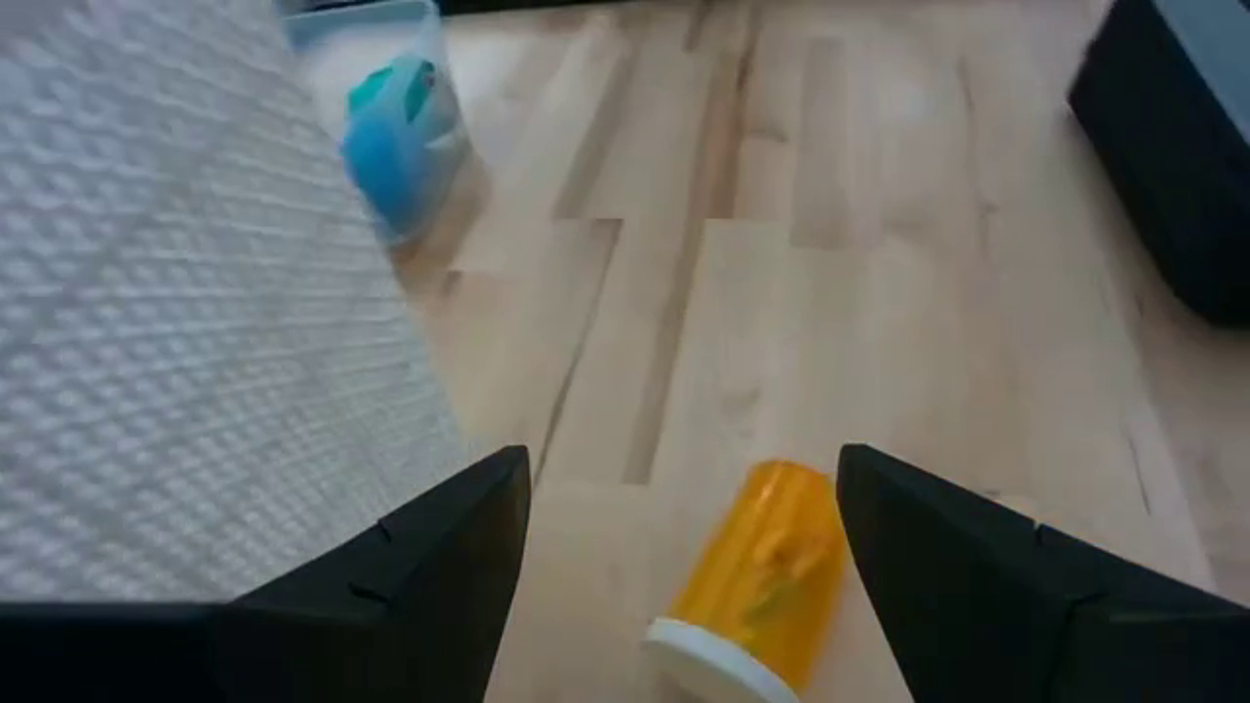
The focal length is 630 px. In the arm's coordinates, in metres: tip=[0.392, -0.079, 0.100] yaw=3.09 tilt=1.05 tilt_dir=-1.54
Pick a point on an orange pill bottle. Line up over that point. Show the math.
Orange pill bottle: pixel (760, 582)
Spot straight below the gripper: (708, 606)
Offset right in the image: about 0.015 m
Offset up in the image: about 0.005 m
Image right, in the arm's axes = (cos(yaw), sin(yaw)) = (cos(3.09), sin(3.09)) = (-0.999, 0.052)
Image up, in the arm's axes = (-sin(yaw), cos(yaw)) = (-0.052, -0.999)
Move = offset right * image right + offset up * image up = 0.015 * (-0.999, 0.052) + 0.005 * (-0.052, -0.999) = (-0.015, -0.004) m
New position = tip + move = (0.392, -0.079) + (-0.015, -0.004) = (0.377, -0.083) m
Length of the move = sqrt((-0.015)^2 + (-0.004)^2) = 0.016 m
Lined up before the move (within 0.02 m)? 0.016 < 0.02, so yes
